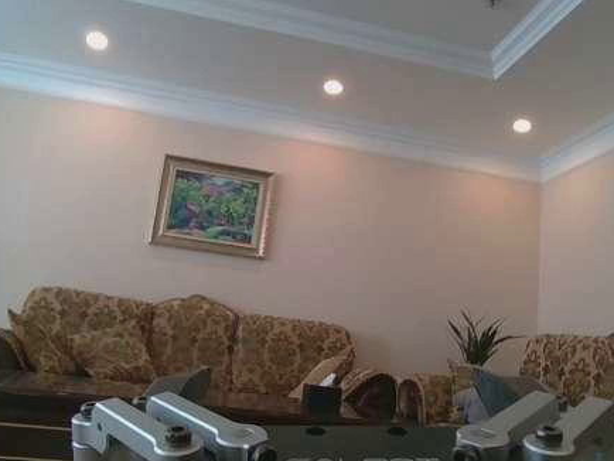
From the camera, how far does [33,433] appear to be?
1.578 metres

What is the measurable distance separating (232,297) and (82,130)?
5.130 feet

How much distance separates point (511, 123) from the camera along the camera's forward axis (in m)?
4.045

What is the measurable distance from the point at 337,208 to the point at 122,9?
6.319 feet

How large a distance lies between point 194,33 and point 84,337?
190.7cm

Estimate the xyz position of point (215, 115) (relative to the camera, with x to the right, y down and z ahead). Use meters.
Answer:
(-0.668, -0.842, 4.099)

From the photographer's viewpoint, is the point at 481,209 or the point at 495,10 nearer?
the point at 495,10

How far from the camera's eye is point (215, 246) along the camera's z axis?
3.889 metres

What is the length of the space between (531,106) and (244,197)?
2081 mm

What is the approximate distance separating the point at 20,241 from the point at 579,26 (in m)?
3.576

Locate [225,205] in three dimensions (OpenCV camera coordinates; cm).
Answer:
(-57.9, -17.3, 396.3)

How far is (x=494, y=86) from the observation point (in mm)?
3563

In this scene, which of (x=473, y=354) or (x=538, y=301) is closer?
(x=473, y=354)

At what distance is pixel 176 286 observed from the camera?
3785 mm

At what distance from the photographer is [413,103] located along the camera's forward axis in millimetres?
3920

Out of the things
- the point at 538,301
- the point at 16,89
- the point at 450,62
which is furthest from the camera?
the point at 538,301

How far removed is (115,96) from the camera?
398.3 cm

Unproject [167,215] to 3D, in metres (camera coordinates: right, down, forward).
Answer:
(-0.969, -0.100, 3.872)

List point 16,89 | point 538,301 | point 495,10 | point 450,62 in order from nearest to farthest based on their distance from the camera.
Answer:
point 495,10 → point 450,62 → point 16,89 → point 538,301

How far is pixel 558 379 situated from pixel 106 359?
234.7 centimetres

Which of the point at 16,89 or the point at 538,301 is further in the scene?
the point at 538,301

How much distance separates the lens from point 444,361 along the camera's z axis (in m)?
3.956

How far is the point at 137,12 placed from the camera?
3206 mm
